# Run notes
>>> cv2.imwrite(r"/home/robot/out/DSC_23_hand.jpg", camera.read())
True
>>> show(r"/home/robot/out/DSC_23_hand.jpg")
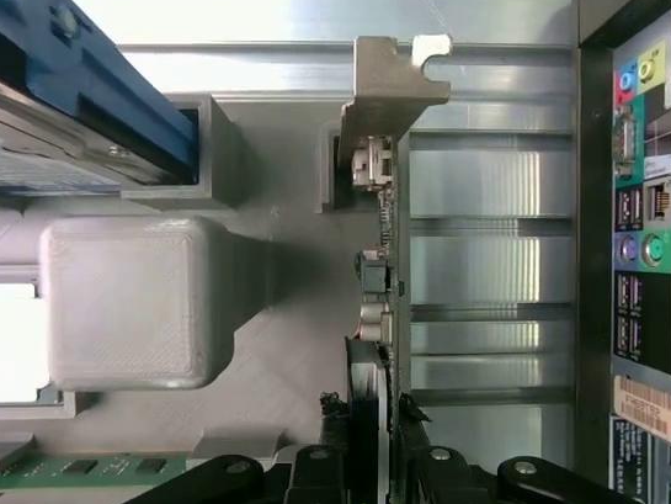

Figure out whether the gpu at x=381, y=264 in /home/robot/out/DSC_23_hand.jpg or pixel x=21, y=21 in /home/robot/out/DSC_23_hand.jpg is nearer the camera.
pixel x=21, y=21 in /home/robot/out/DSC_23_hand.jpg
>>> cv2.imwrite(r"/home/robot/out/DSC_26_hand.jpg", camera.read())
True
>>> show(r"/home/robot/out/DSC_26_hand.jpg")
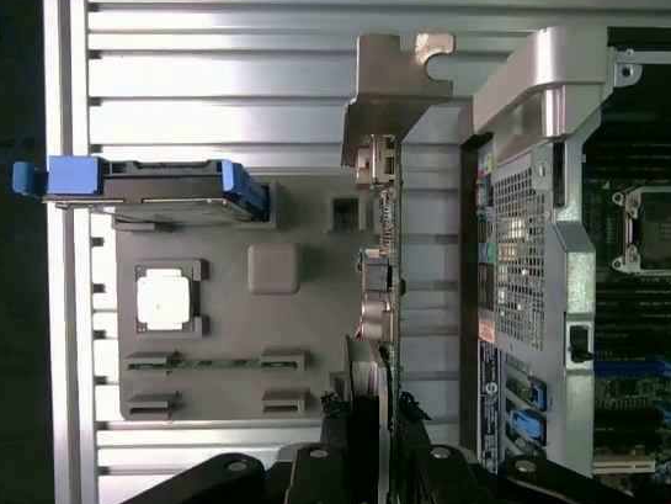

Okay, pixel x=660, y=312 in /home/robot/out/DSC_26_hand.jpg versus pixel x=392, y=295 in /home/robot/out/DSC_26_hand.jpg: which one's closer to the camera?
pixel x=392, y=295 in /home/robot/out/DSC_26_hand.jpg
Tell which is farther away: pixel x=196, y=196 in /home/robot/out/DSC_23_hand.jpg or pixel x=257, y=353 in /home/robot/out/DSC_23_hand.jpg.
pixel x=257, y=353 in /home/robot/out/DSC_23_hand.jpg
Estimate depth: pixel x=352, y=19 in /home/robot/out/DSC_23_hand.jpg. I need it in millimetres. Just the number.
227
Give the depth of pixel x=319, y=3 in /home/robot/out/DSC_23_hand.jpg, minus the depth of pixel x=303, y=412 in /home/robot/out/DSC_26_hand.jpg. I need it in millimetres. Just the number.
-166
